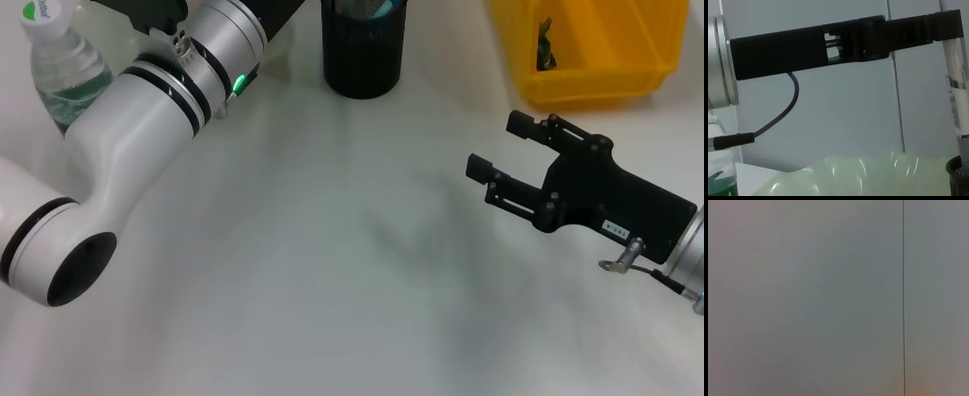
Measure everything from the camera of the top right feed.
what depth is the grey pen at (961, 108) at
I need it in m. approx. 0.359 m
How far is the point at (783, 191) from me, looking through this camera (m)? approx. 0.565 m
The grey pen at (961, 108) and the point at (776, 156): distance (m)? approx. 0.541 m
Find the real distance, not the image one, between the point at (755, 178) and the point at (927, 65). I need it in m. approx. 0.355 m
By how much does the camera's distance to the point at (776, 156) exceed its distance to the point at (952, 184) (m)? approx. 0.499 m
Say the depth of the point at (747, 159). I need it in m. approx. 0.936 m
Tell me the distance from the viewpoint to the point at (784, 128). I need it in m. approx. 0.831 m
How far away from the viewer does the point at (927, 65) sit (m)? approx. 0.581 m
